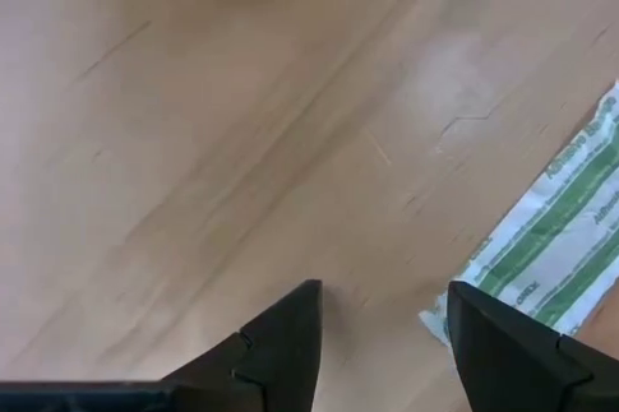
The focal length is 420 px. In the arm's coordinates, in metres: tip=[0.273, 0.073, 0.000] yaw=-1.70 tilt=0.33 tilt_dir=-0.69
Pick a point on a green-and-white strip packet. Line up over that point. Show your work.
Green-and-white strip packet: at (582, 208)
Spot straight below the gripper: (386, 304)
Error right in the picture ≈ 0.056 m
Error up in the picture ≈ 0.024 m
Picture right, in the arm's axes = (cos(yaw), sin(yaw)) = (cos(-1.70), sin(-1.70)) = (-0.129, -0.992)
Picture up, in the arm's axes = (-sin(yaw), cos(yaw)) = (0.992, -0.129)
Move = error right × picture right + error up × picture up = 0.056 × (-0.129, -0.992) + 0.024 × (0.992, -0.129) = (0.017, -0.059) m
Target = tip + move = (0.273, 0.073) + (0.017, -0.059) = (0.290, 0.014) m
Distance to move = √(0.017² + (-0.059)²) = 0.061 m
Already lined up (within 0.02 m)? 0.061 ≥ 0.02, so no
